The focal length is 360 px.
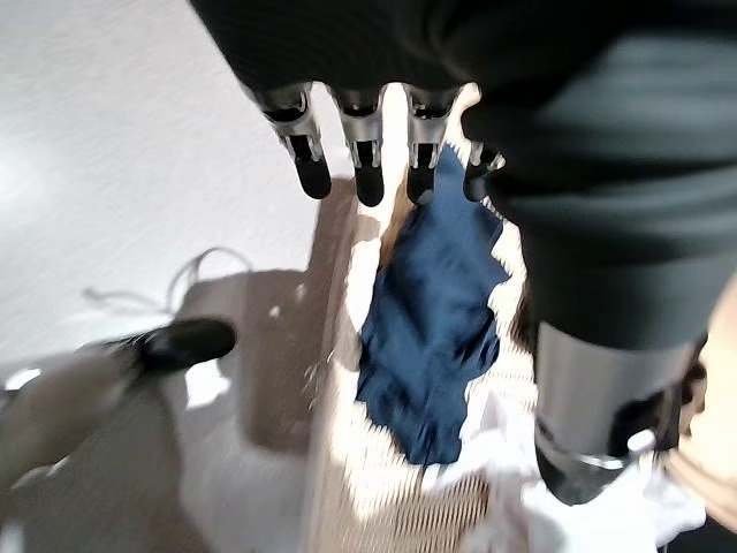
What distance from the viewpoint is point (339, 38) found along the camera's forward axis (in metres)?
0.061

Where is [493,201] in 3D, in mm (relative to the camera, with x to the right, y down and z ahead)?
(21, -18, 66)

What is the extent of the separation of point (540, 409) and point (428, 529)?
33.0 centimetres

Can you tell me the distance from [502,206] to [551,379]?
1.65 inches

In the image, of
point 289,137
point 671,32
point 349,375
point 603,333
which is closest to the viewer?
point 671,32

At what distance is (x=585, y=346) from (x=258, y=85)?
0.086 meters

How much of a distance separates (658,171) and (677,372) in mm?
43

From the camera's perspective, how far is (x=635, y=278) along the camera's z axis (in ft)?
0.186

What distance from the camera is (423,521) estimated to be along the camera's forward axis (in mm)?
352

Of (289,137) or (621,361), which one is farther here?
(289,137)

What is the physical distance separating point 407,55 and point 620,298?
0.180ft

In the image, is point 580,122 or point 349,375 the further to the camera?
point 349,375

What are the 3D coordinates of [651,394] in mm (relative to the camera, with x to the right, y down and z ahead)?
(54, 19, 71)

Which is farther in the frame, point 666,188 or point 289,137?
point 289,137

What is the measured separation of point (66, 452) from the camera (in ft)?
0.985

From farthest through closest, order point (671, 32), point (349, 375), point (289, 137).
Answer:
point (349, 375) → point (289, 137) → point (671, 32)

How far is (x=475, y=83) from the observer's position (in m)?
0.058

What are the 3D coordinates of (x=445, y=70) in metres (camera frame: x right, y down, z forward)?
(0.012, -0.041, 0.066)

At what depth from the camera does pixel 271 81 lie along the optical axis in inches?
2.97

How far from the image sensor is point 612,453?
3.22 inches

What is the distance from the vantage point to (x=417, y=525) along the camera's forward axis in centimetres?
35.1

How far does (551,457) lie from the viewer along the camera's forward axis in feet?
0.300
